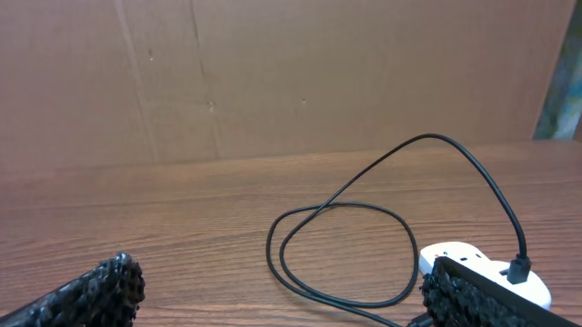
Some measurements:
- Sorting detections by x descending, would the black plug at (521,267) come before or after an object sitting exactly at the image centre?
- before
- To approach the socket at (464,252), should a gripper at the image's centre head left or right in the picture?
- right
